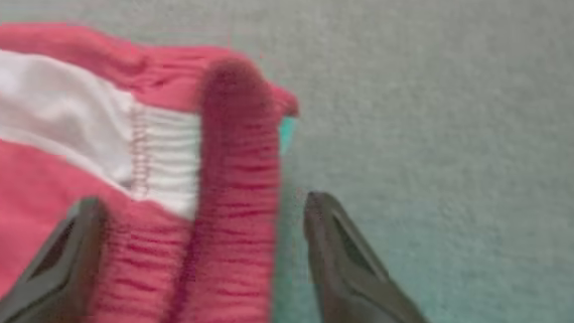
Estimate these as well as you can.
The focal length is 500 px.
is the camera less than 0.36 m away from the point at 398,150 Yes.
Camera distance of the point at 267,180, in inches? 4.8 in.
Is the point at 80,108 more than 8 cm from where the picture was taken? Yes.
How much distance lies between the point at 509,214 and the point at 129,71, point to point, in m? 0.106 m.
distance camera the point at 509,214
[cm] 14.0 cm.
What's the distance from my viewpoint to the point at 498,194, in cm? 14.4 cm.
